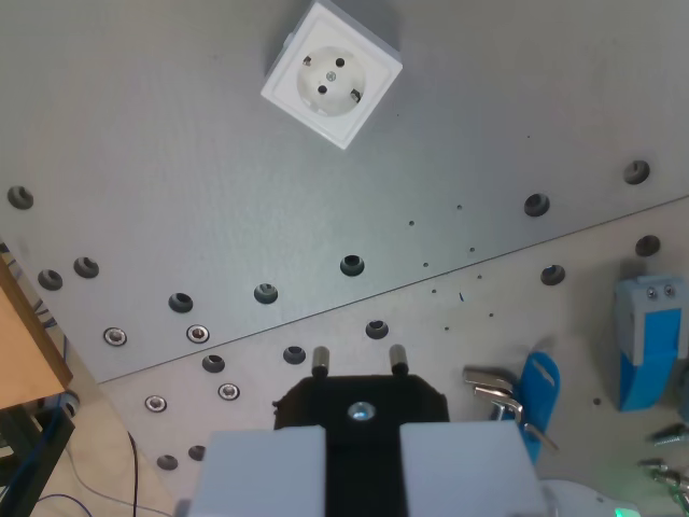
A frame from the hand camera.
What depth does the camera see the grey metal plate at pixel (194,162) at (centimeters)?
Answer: From the lens, the grey metal plate at pixel (194,162) is about 46.1 cm away.
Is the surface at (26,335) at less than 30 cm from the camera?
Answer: no
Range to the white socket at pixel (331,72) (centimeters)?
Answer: From the lens, the white socket at pixel (331,72) is about 39.6 cm away.
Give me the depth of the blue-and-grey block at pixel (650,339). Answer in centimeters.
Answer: The estimated depth of the blue-and-grey block at pixel (650,339) from the camera is 48.2 cm.
